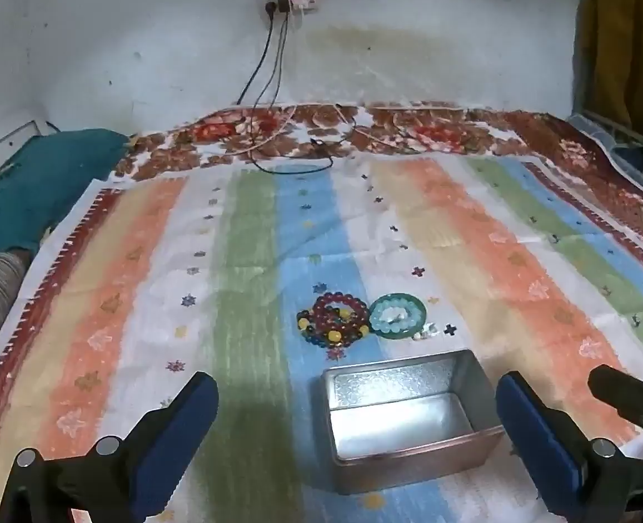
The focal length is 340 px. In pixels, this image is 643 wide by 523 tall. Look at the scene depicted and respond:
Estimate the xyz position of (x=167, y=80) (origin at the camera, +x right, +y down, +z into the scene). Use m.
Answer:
(-0.514, -0.589, 0.925)

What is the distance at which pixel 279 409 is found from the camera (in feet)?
1.02

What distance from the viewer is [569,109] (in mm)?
1071

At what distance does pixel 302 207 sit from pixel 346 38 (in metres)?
0.67

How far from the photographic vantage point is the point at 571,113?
3.547 ft

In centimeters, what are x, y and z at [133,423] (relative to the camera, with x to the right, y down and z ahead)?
(-20.2, 16.3, 29.0)

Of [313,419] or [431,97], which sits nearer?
[313,419]

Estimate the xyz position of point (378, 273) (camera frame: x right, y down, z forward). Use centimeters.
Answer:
(8.1, 1.7, 48.3)

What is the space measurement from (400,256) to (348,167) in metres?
0.36

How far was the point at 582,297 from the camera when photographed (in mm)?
421

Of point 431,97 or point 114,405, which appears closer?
point 114,405

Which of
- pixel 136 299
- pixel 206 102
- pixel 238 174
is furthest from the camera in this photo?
pixel 206 102

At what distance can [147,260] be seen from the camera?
527 millimetres

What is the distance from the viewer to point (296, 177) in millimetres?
760

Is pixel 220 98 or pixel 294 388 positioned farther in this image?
pixel 220 98

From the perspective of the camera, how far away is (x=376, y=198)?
66.4 cm

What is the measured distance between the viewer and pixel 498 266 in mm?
488

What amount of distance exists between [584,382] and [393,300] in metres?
0.27

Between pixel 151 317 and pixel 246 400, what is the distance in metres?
0.19

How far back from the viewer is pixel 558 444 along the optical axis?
0.198 ft

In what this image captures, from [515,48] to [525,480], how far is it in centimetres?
134.5

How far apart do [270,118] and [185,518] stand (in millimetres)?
1043

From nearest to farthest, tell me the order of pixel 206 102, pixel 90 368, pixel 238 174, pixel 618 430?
pixel 618 430, pixel 90 368, pixel 238 174, pixel 206 102
